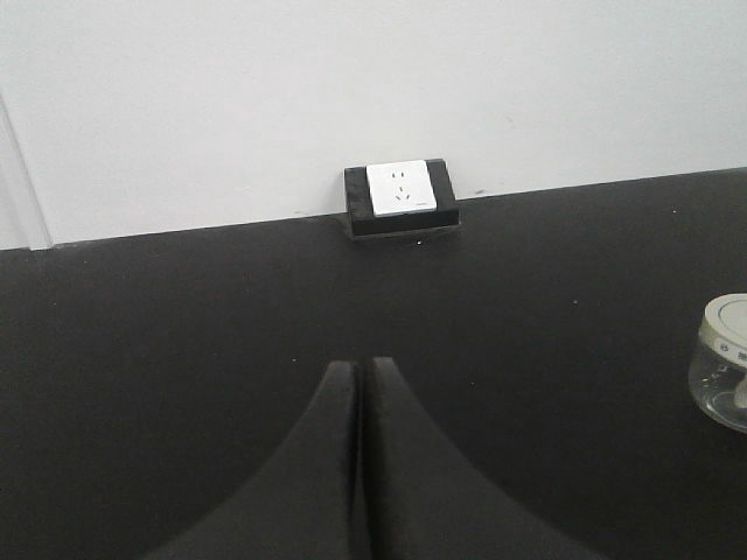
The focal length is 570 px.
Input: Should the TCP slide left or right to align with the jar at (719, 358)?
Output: Right.
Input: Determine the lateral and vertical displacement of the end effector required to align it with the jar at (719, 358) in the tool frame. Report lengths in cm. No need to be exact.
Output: Right 26cm, down 15cm.
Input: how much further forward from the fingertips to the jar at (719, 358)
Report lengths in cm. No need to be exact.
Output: 24cm.
